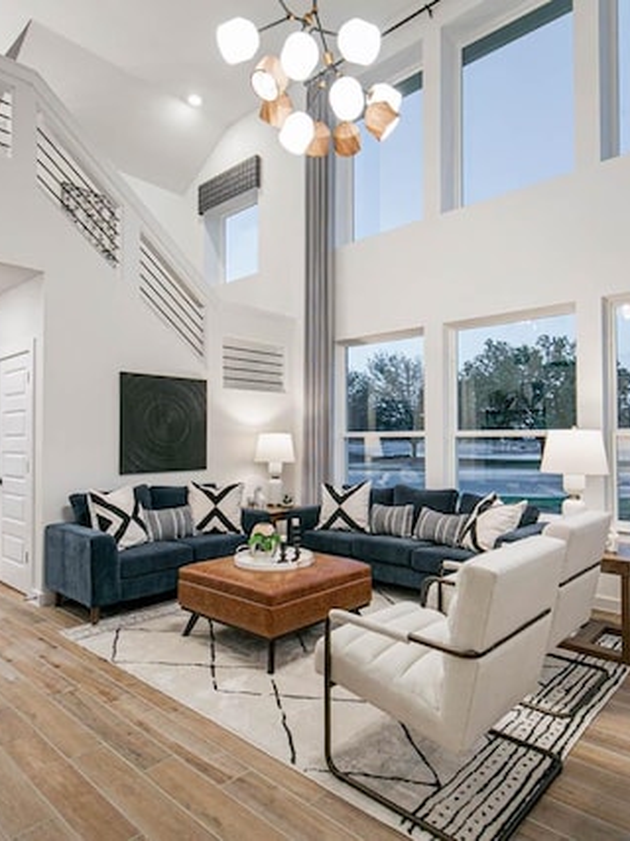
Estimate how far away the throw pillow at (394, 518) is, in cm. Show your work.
Opposite edges: (370, 520), (414, 520)
Real size: about 37.3 cm
Size in pixels = 414 - 370 = 44 px
Focal length: about 560 px
Distance from the camera = focal length * real size / size in pixels = 560 * 37.3 / 44 = 474.7 cm
